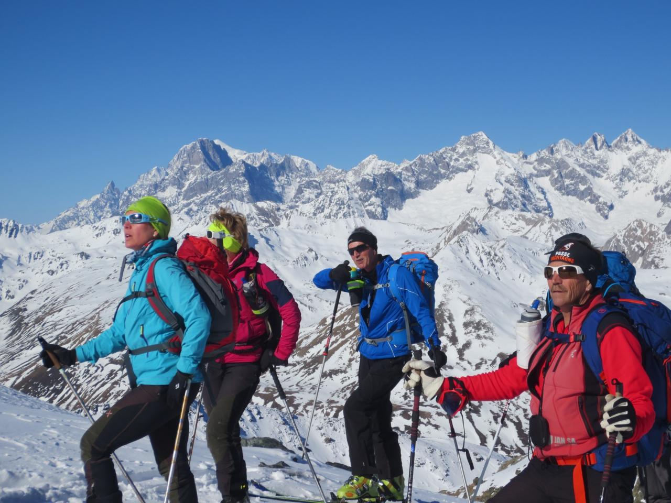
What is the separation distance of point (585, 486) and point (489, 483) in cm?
3390

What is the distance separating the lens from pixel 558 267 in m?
5.51

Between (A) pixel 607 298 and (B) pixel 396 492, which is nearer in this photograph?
(A) pixel 607 298

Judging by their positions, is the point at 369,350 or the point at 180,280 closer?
the point at 180,280

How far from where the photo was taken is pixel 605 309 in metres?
5.09

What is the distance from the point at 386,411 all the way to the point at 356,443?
2.67ft

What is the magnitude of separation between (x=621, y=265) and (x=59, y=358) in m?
8.44

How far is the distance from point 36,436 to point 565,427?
11.5 metres

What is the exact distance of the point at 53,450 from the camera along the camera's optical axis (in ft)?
35.4

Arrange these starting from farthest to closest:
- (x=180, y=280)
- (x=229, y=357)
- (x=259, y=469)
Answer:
(x=259, y=469)
(x=229, y=357)
(x=180, y=280)

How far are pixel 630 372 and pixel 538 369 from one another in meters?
1.02

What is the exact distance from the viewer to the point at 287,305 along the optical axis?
9.26 meters

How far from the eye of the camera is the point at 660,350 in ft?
16.8

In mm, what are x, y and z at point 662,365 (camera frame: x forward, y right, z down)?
(5051, 3146, 1103)

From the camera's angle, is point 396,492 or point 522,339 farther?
point 396,492

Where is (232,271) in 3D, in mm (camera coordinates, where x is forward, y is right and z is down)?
(8945, -1756, 335)

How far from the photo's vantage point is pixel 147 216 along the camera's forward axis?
7.10m

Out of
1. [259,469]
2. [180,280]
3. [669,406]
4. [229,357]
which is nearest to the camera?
[669,406]

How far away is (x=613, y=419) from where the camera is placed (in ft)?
15.2

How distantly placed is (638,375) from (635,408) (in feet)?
0.97

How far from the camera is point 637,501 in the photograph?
48.5ft

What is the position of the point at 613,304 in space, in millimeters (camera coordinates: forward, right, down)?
(5367, 2845, 539)

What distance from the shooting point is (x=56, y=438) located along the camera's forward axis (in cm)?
1205
